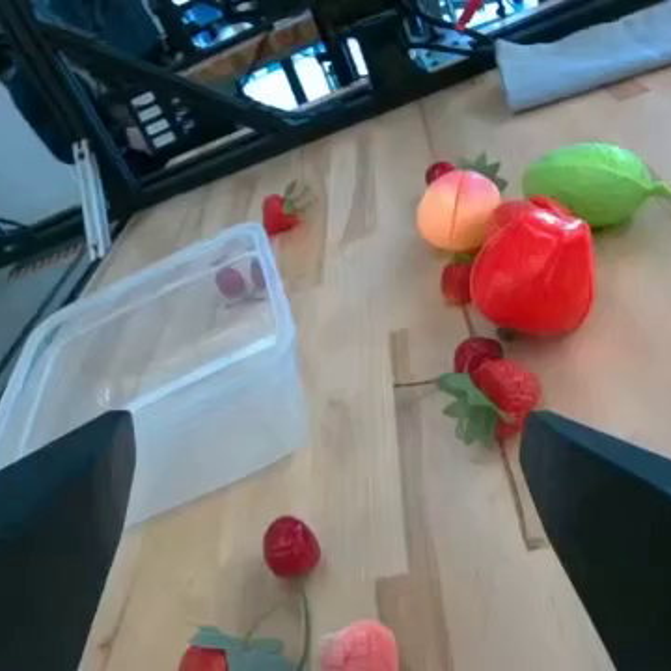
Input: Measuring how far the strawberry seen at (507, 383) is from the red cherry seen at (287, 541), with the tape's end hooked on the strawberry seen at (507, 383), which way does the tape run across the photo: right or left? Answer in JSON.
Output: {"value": "left"}
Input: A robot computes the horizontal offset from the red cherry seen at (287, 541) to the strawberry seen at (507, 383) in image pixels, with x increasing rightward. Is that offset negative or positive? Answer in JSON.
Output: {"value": "positive"}
